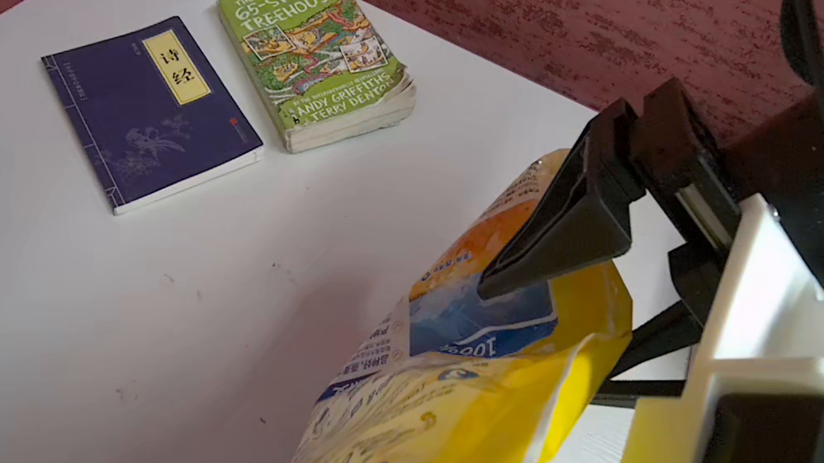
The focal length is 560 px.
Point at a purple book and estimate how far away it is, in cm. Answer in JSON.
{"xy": [165, 132], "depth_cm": 48.4}
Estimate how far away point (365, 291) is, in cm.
44.2
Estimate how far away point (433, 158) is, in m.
0.534
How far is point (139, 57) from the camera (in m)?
0.527
